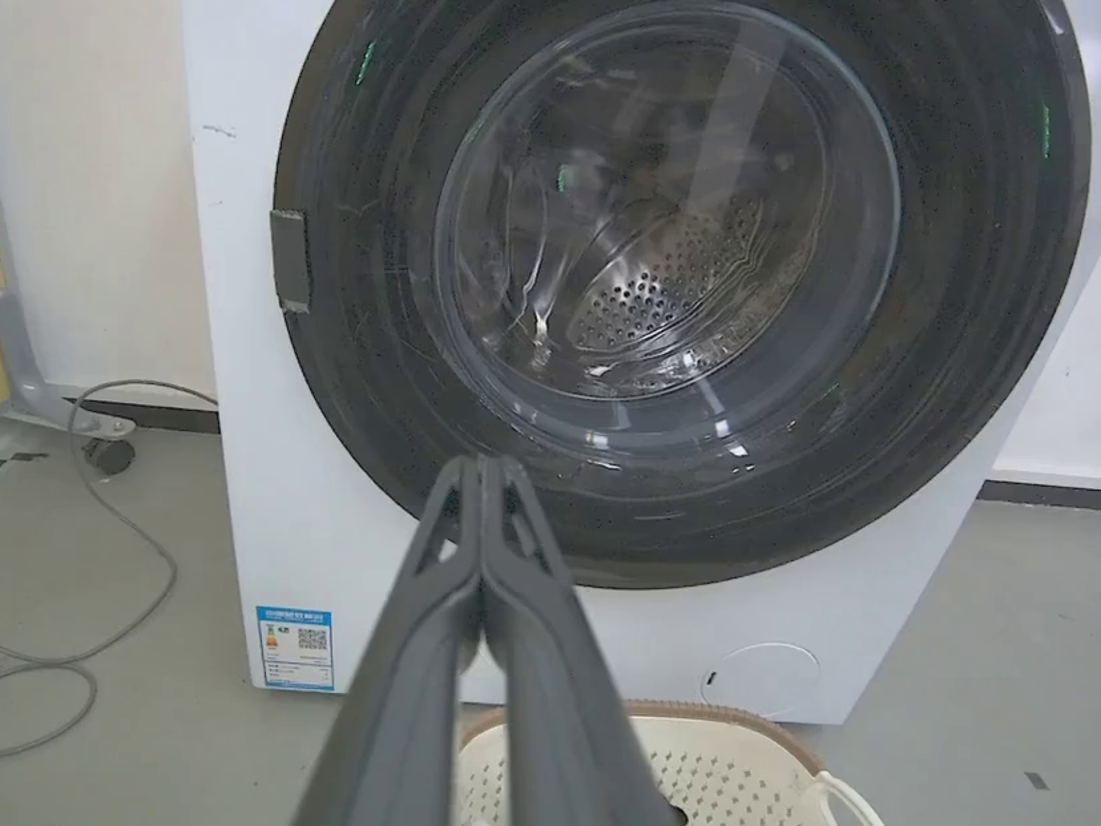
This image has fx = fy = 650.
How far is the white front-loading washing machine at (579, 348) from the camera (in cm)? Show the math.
True size ≈ 56.5 cm
Endpoints: (214, 348), (1048, 348)
Apparent size = 1048 - 214 = 834 px
Depth = focal length × true size / apparent size = 650 × 56.5 / 834 = 44.0 cm
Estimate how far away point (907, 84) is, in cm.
36.5
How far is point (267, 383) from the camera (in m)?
0.480
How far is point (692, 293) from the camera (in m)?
0.496
